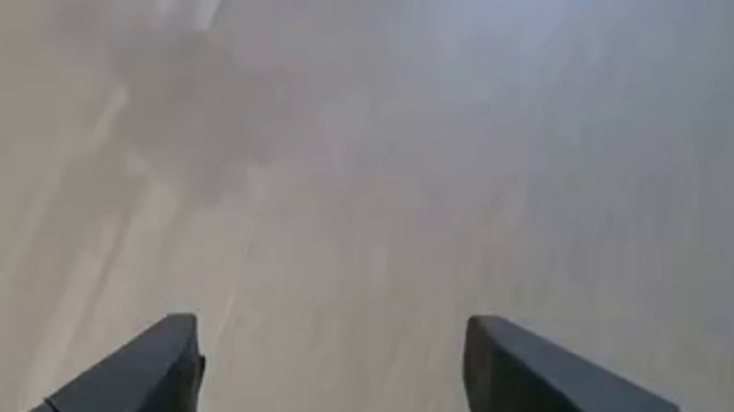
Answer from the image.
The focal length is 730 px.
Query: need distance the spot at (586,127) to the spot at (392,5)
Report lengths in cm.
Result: 10.1 cm
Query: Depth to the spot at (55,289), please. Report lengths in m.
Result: 0.234 m
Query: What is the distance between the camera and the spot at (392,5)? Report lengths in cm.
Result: 34.3 cm
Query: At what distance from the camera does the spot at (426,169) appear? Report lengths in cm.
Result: 30.0 cm
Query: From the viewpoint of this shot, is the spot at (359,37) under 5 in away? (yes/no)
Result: No
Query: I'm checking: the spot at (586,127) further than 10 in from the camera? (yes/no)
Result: Yes
